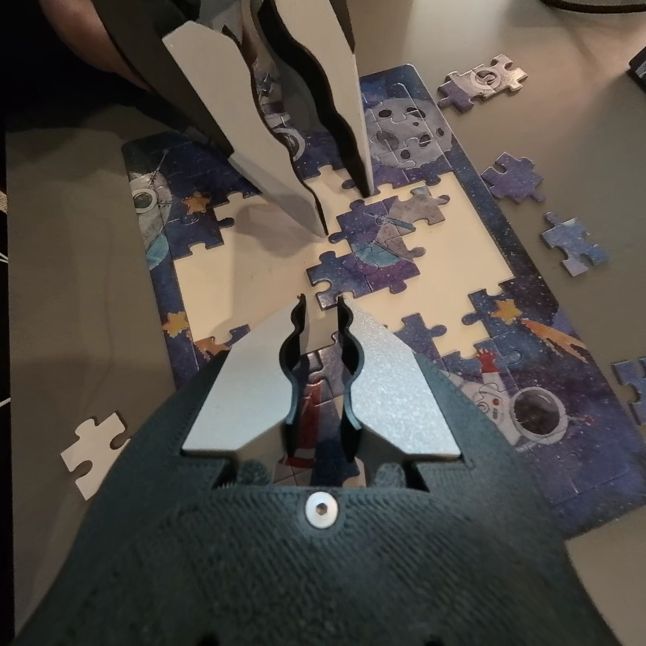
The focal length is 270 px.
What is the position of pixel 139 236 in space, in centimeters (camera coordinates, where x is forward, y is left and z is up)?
(16.8, 11.4, 5.4)

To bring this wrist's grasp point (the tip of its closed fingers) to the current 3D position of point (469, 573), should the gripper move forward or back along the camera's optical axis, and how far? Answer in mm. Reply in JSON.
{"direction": "back", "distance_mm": 110}

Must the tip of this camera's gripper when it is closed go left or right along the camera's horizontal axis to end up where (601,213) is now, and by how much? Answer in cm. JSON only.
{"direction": "right", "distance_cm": 17.5}

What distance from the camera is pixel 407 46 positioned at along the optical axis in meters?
0.21

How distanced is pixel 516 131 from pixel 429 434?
0.23 meters

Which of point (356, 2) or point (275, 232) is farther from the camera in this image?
point (356, 2)

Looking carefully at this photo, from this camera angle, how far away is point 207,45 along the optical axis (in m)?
0.10

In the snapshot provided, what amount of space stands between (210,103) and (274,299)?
0.09 meters

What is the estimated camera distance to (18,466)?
135 millimetres

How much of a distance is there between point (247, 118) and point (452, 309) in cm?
14.0

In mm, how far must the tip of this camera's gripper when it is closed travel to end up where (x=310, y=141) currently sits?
114

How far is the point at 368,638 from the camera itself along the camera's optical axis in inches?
1.46

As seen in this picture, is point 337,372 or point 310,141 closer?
point 337,372

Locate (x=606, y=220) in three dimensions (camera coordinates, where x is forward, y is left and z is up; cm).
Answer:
(16.9, -17.7, 6.4)

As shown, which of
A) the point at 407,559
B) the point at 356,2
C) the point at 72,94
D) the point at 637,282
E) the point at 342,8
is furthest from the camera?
the point at 356,2

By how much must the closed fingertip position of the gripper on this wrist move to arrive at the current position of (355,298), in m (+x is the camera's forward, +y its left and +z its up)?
(0.004, -0.019, 0.000)

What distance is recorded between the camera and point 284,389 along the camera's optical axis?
8.0 cm

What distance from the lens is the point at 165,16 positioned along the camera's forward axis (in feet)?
0.32

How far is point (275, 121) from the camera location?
189 millimetres

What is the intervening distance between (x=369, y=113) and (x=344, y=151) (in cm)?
7.0

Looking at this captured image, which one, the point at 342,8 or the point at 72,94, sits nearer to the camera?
the point at 342,8

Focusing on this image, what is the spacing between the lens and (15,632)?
0.389ft

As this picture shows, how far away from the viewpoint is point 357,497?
5.2 centimetres

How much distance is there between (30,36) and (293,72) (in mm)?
181

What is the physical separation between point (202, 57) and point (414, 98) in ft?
0.51

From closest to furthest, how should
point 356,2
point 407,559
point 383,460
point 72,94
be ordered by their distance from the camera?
point 407,559, point 383,460, point 72,94, point 356,2

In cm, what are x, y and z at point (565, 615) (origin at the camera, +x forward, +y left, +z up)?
(4.0, -3.6, -4.3)
